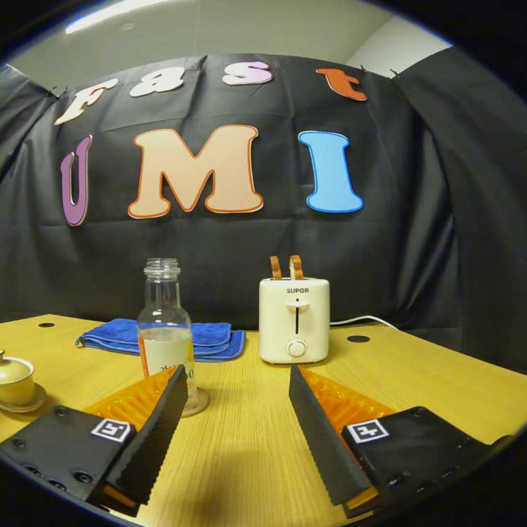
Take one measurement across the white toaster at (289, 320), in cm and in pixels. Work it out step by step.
Real span ~ 12.0 cm
Edges: (258, 320), (329, 320)
Span in the image = 329 - 258 = 71 px
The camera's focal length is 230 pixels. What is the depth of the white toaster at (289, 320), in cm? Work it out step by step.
Distance from the camera = focal length * real span / span in the image = 230 * 12.0 / 71 = 38.9 cm
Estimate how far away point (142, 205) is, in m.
0.60
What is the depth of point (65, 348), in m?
0.38
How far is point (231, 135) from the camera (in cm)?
57.8
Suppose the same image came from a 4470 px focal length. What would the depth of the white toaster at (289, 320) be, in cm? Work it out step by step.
Distance from the camera = focal length * real span / span in the image = 4470 * 12.0 / 71 = 755.5 cm
